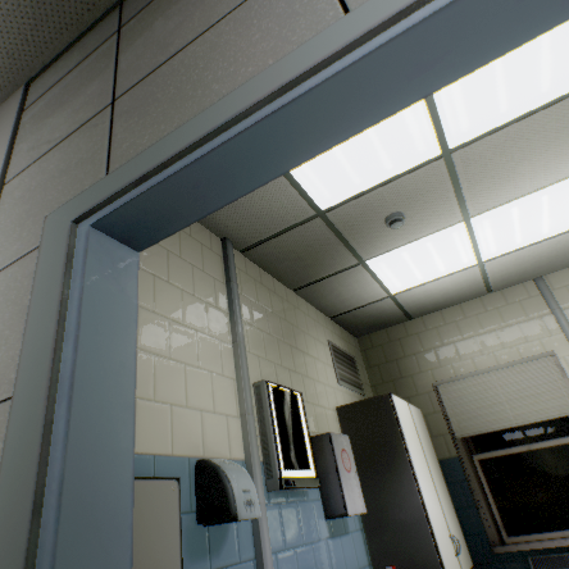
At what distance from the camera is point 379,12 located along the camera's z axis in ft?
2.80

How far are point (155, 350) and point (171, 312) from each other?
1.01 ft

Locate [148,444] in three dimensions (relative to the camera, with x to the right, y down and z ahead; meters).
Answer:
(-0.65, 0.75, 1.94)

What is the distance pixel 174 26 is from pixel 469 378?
497cm

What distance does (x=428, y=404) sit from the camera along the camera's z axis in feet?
17.4

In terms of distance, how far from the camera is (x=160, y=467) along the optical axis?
6.45ft

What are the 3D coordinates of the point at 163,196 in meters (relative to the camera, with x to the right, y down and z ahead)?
(-0.34, -0.25, 1.12)

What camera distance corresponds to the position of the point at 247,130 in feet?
3.20

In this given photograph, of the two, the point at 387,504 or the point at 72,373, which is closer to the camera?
the point at 72,373

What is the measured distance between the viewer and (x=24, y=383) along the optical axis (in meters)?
1.00

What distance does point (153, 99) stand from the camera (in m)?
1.26

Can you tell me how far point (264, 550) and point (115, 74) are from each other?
2490 mm

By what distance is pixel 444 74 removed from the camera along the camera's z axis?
0.95 metres

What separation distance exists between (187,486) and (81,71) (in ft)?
6.60

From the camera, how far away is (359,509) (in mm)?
3356

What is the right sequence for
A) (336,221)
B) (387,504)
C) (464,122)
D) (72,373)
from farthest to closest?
(387,504) → (336,221) → (464,122) → (72,373)

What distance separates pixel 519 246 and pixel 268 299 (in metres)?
2.69

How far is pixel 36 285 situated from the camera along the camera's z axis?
1.15m

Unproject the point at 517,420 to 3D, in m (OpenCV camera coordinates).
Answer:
(2.52, 1.47, 4.76)

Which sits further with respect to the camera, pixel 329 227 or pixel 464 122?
pixel 329 227

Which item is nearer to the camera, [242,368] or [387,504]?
[242,368]

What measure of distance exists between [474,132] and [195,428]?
262cm

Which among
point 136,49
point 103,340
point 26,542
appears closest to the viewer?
point 26,542
